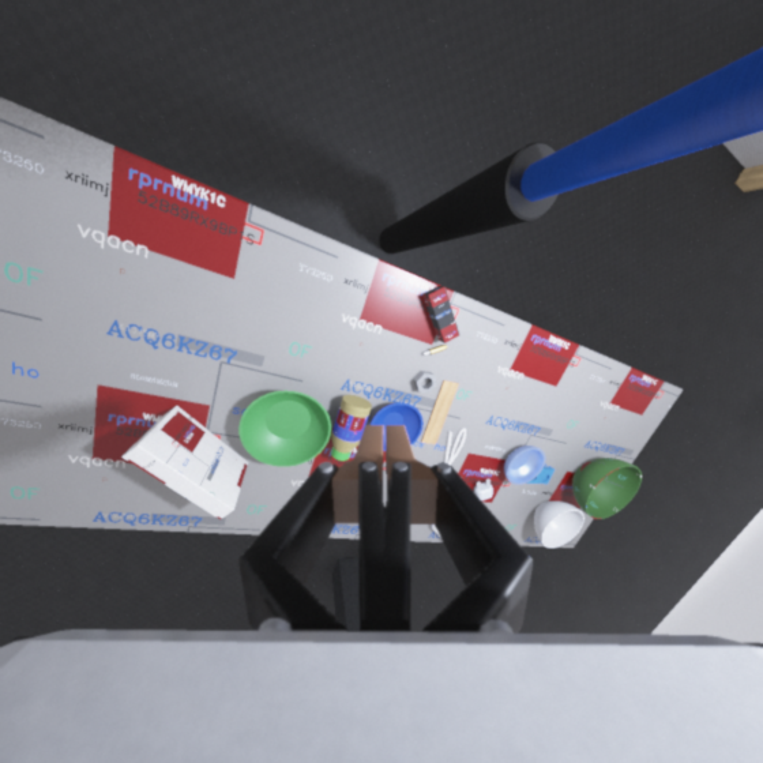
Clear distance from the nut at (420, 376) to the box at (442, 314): 5.3 cm
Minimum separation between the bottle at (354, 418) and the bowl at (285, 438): 0.8 cm
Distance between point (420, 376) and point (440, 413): 9.2 cm
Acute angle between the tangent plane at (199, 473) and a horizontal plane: 90°
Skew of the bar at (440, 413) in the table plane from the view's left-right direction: 74°
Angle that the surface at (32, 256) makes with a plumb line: 90°
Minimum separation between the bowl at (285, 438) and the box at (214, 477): 3.3 cm
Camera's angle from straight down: 26°
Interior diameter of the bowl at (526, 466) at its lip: 8.1 cm
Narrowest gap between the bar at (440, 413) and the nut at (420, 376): 1.8 cm
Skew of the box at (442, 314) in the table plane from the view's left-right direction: 66°
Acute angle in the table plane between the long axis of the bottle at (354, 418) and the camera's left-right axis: 71°
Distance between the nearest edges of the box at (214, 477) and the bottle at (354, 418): 12.9 cm
